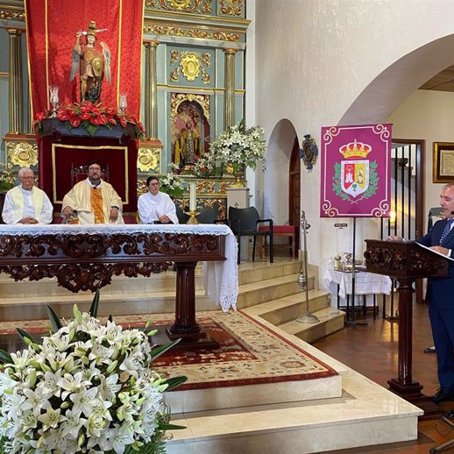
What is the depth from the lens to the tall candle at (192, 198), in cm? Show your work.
Edge pixels: (193, 182), (192, 211)
True span parallel to the image plane ≈ 25.7 cm
Span in the image = √((193 - 192)² + (211 - 182)²) = 29 px
Focal length ≈ 520 px
Distance from the camera = focal length · true span / span in the image = 520 · 25.7 / 29 = 460.8 cm
